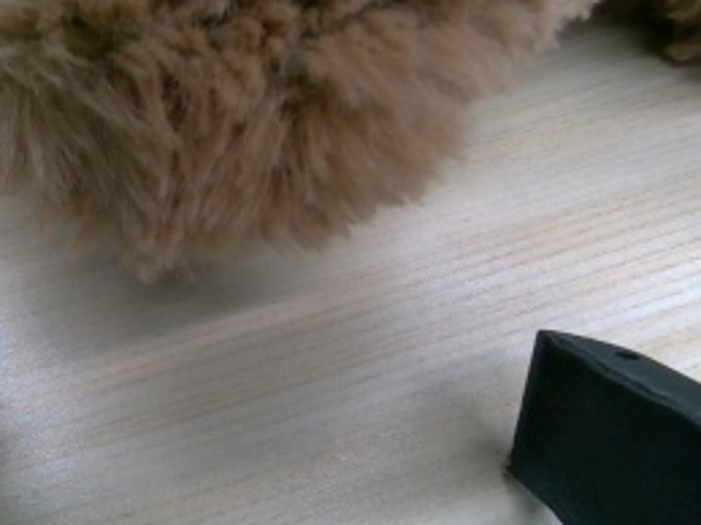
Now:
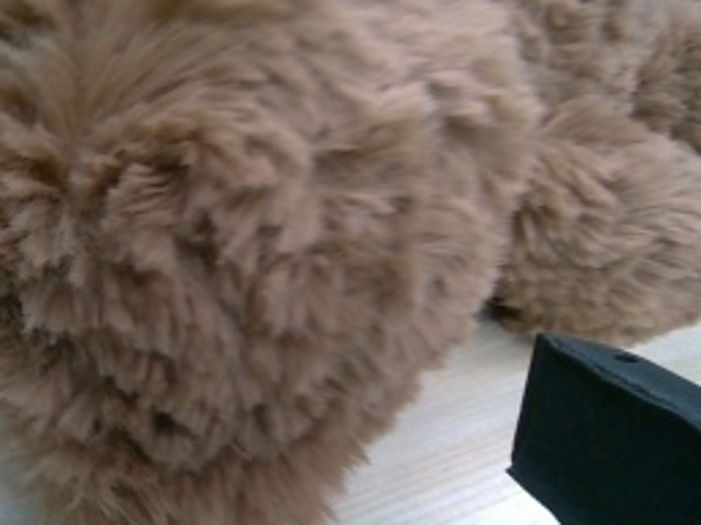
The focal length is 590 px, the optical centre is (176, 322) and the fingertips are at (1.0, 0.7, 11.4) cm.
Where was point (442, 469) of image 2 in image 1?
[577, 230]
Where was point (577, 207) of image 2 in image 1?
out of view
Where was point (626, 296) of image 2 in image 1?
out of view
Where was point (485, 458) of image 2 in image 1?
[641, 217]
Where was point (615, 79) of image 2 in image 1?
out of view
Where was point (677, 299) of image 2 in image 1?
out of view
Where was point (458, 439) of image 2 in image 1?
[600, 195]
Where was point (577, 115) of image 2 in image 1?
out of view
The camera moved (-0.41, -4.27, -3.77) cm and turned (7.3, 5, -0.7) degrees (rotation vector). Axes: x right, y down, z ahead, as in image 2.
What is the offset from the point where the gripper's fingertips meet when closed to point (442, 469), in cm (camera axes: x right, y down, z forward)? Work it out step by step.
In image 1: (577, 230)
Lens distortion: small
With the camera's turn undone = (577, 230) rotated by (-7.3, -5, 0.7) degrees = (503, 313)
Disparity in y = 313 - 469 = -156 px
Pixels from centre = 313 - 322 = -9 px
Depth = (focal length * move down - pixels from centre * move ahead) / disparity = (590 * (-4.27) - (-9) * (-3.77)) / (-156) = (-2519.3 - 33.93) / (-156) = -2553.23 / (-156) = 16.4 cm
Right of the camera = (x - centre x) * depth / focal length = (442 - 176) * 16.4 / 590 = 7.4 cm
Down from the camera = (y - centre y) * depth / focal length = (469 - 322) * 16.4 / 590 = 4.1 cm
From the fingertips = (right, down, depth) - fingertips = (7.4, 4.1, 16.4) - (1.0, 0.7, 11.4) = (6.4, 3.4, 5.0) cm
Would the fingertips close on that exact spot? no
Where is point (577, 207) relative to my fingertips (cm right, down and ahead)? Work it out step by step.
In image 1: out of view, so can't triangulate
Depth ~ 15.2 cm
Right of the camera ~ 10.5 cm
Down from the camera ~ -3.0 cm
From the fingertips = (right, down, depth) - fingertips = (10.5, -3.0, 15.2) - (1.0, 0.7, 11.4) = (9.5, -3.7, 3.8) cm
Would the fingertips close on that exact spot? no
